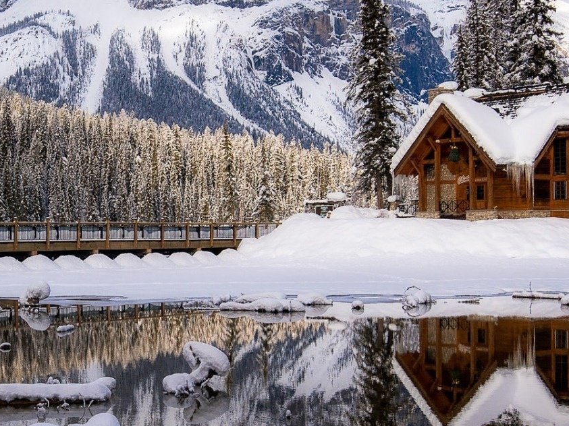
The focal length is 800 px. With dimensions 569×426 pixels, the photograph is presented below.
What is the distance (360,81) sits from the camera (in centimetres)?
4683

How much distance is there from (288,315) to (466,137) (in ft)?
74.5

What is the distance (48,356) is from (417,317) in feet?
29.9

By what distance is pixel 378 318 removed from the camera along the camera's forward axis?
19.2 m

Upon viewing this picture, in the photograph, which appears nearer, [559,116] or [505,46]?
[559,116]

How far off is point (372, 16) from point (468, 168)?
11.2 metres

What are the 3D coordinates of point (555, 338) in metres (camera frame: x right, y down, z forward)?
(5.31, 2.46, 15.78)

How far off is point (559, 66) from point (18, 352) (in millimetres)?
42456

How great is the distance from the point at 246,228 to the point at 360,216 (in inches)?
259

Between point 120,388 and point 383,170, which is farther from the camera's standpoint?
point 383,170

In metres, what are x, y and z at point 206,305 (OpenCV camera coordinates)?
(-2.23, 2.66, 22.72)

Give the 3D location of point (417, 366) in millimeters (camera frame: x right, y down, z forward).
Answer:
(2125, 2461, 12783)

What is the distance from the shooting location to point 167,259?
3961 centimetres

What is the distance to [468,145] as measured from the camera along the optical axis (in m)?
41.0

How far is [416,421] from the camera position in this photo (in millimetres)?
9464

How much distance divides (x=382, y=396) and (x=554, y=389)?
97.0 inches

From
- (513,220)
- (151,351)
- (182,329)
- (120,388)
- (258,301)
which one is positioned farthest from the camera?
(513,220)

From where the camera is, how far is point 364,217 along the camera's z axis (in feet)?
145

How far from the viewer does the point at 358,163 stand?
47.5 metres

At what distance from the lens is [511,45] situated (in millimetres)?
50338

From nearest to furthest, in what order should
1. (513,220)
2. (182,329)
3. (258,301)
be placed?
(182,329) → (258,301) → (513,220)

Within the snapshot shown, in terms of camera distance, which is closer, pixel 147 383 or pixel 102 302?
pixel 147 383

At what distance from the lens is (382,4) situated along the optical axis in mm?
47618
